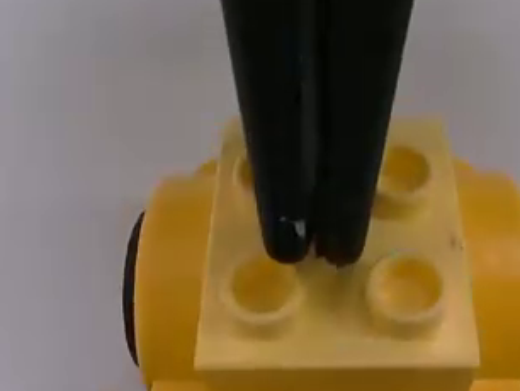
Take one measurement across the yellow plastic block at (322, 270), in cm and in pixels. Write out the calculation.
True span ≈ 3.2 cm
Endpoints: (206, 270), (466, 270)
Apparent span = 466 − 206 = 260 px
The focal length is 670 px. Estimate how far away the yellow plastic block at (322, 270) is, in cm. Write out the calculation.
Distance = focal length × true span / apparent span = 670 × 3.2 / 260 = 8.2 cm
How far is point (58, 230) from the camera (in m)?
0.133
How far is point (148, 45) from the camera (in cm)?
16.8
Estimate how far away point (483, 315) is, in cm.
9.2
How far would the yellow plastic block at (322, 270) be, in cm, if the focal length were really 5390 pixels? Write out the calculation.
Distance = focal length × true span / apparent span = 5390 × 3.2 / 260 = 66.3 cm
